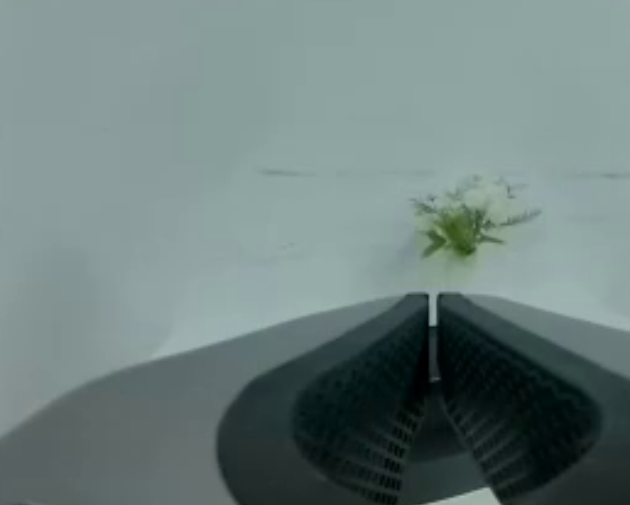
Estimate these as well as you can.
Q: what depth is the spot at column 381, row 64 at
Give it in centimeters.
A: Estimated at 58 centimeters.
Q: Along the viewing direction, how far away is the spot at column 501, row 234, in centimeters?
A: About 65 centimeters from the camera.
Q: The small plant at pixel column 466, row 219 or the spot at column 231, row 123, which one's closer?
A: I'd say the small plant at pixel column 466, row 219.
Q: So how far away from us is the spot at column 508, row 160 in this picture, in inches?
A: It's roughly 24 inches from the lens.
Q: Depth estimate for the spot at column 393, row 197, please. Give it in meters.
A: 0.63 meters or so.
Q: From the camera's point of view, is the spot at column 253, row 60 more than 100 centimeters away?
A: Nope.
